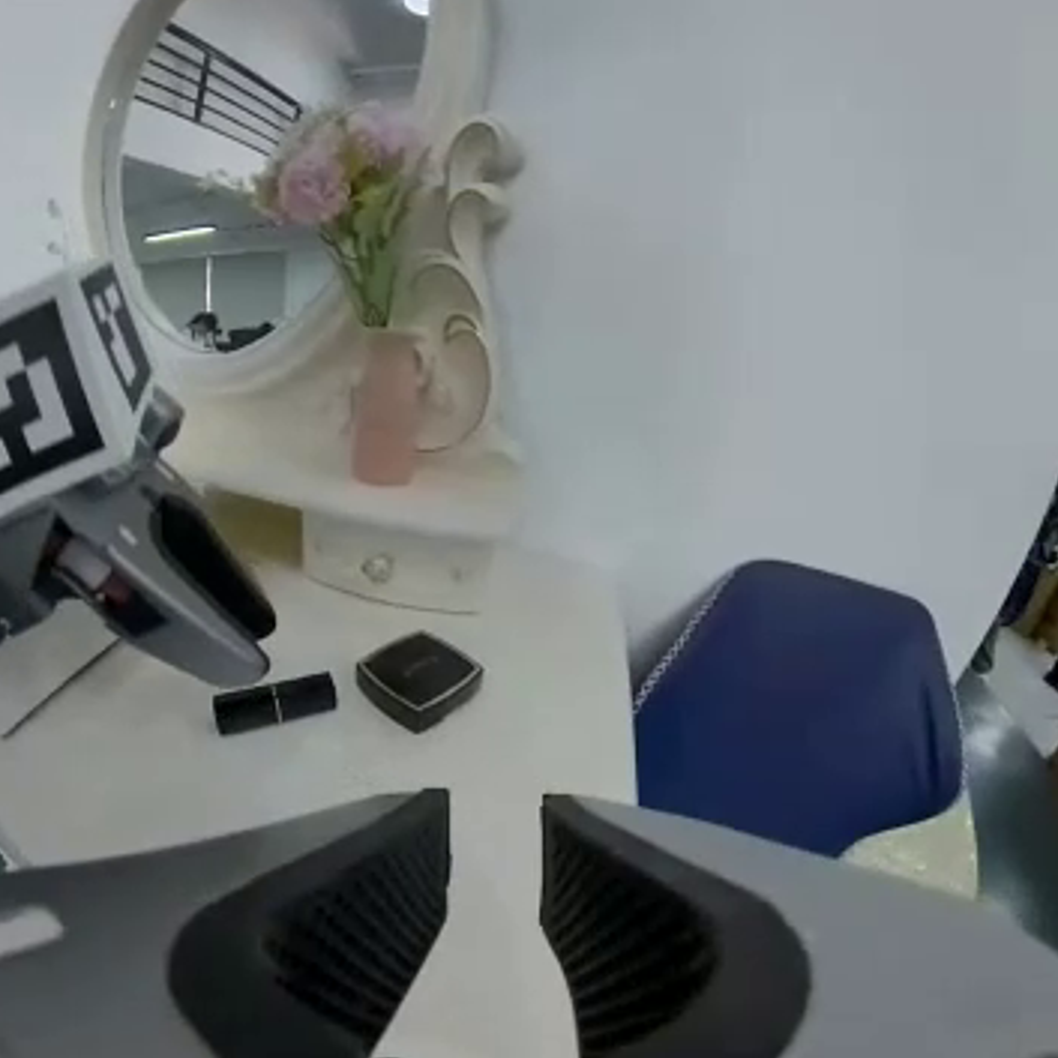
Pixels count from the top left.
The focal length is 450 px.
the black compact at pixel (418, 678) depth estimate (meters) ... 0.284
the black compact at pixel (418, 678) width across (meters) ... 0.066
